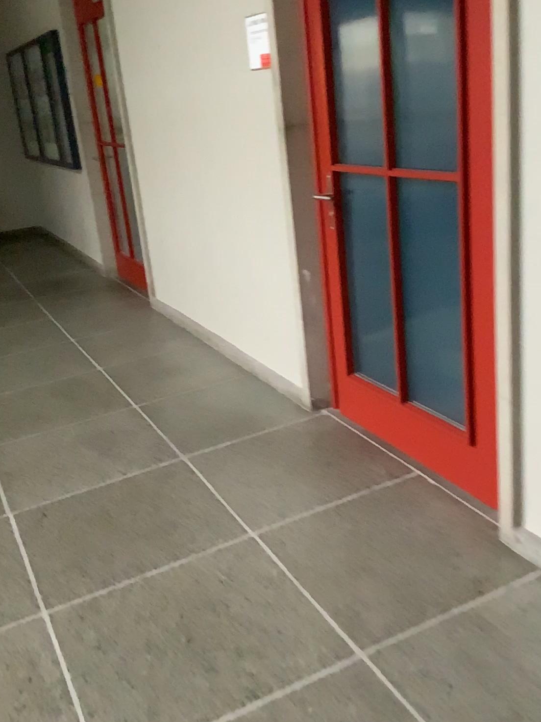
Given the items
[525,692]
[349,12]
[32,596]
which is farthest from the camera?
[349,12]

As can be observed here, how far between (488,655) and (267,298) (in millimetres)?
2074

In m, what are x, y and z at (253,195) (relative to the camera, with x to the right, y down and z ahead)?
(-0.08, -0.77, 3.60)

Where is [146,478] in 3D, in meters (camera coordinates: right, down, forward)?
(-0.48, 0.46, 3.09)

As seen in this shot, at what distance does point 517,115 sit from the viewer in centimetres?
199

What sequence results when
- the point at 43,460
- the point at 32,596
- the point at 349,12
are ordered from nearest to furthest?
the point at 32,596 → the point at 43,460 → the point at 349,12

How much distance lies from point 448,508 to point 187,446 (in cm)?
117

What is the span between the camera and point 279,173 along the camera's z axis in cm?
332

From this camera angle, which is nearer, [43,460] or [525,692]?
[525,692]

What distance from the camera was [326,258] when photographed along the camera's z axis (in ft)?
10.7

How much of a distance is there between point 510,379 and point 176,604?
119 cm

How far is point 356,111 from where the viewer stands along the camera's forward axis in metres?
3.76

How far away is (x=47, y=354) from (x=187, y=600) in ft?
8.73

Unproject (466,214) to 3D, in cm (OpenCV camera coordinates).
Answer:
(60, -45, 235)

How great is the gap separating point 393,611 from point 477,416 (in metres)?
0.70

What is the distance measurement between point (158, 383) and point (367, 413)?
130 centimetres

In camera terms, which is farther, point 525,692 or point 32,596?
point 32,596

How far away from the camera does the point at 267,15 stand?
3.04 m

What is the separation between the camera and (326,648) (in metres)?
2.11

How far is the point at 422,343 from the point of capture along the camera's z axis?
3196mm

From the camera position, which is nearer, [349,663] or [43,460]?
[349,663]

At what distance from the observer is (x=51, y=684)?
6.87 feet

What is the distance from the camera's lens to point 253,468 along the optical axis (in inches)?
121
